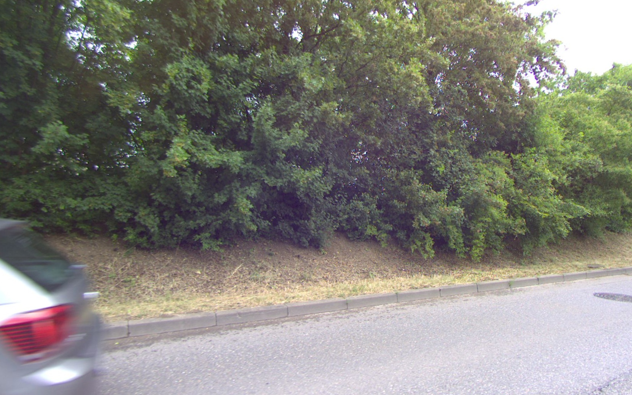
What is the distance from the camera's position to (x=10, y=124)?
6328 millimetres

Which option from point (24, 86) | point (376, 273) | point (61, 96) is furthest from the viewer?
point (376, 273)

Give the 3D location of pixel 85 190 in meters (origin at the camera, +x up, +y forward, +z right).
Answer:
(0.13, 7.08, -4.25)

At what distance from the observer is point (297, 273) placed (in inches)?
281

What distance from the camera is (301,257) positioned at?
777cm

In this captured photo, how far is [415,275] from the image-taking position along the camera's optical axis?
7474mm

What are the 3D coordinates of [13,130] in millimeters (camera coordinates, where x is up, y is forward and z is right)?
(1046, 6319, -4906)

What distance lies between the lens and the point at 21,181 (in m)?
5.93

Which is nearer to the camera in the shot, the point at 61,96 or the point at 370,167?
the point at 61,96

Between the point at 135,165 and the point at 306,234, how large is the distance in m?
3.65

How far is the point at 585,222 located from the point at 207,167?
13.8 meters

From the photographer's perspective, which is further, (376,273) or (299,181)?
(376,273)

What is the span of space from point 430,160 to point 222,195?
5114mm

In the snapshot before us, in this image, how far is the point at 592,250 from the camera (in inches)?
497

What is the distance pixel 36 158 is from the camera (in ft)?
21.7

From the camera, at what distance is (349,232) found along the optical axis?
9.03 m

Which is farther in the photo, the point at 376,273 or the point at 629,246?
the point at 629,246

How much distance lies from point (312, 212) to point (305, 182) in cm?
128

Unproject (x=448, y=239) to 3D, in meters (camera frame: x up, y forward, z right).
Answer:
(-0.97, 8.90, 3.19)

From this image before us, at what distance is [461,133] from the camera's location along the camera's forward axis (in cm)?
1162

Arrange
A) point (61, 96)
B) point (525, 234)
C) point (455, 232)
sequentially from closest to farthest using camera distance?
1. point (61, 96)
2. point (455, 232)
3. point (525, 234)

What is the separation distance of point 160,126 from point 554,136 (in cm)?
1085

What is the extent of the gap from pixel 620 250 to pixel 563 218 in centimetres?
340
